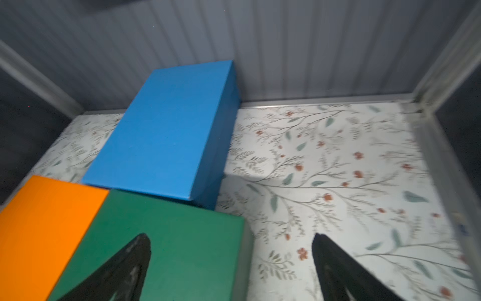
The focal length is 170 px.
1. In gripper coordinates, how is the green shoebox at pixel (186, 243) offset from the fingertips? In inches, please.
2.5 inches to the left, then 4.7 inches down, then 3.4 inches forward
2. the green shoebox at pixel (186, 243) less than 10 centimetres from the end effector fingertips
no
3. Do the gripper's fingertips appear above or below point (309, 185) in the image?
below
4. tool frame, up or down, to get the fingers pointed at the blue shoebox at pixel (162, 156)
down
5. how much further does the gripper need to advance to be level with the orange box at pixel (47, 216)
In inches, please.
6.3 inches
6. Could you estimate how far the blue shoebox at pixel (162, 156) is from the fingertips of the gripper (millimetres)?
260 millimetres
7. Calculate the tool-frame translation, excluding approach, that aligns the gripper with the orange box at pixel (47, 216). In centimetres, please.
34.6 centimetres to the left, then 15.9 centimetres down
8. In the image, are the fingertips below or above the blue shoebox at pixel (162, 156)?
below
